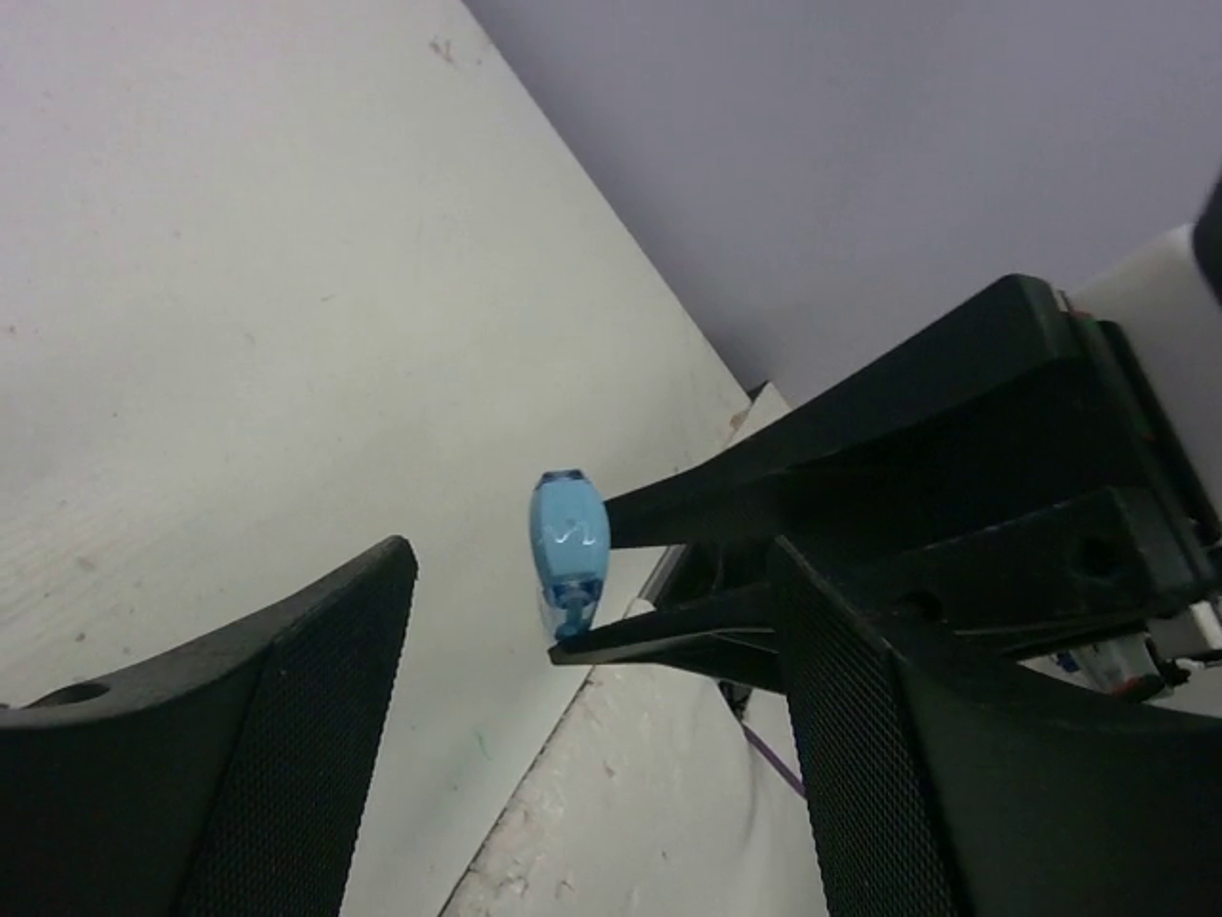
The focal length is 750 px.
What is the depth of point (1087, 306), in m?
0.159
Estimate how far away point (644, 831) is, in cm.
42.3
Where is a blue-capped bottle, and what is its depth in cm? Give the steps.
Pixel: (569, 530)
Edge pixels: (563, 470), (580, 632)
Span in the image = √((580 - 563)² + (632 - 470)²) = 163 px
Actual span ≈ 3.6 cm
Distance from the camera = focal length · actual span / span in the image = 750 · 3.6 / 163 = 16.6 cm
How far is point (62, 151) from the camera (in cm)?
35.6
